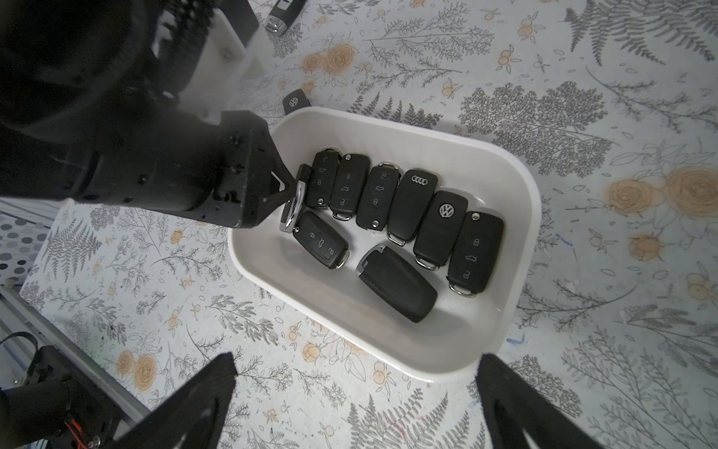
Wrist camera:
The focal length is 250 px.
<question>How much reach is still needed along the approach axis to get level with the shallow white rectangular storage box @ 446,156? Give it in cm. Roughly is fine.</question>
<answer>The shallow white rectangular storage box @ 446,156 is 15 centimeters ahead.</answer>
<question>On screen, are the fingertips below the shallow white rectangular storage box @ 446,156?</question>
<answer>Yes.</answer>
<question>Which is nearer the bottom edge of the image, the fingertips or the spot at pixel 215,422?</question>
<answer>The spot at pixel 215,422 is nearer the bottom of the image than the fingertips.</answer>
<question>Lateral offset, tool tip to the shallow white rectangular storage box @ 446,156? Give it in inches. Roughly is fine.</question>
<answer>Roughly 3 inches right.</answer>
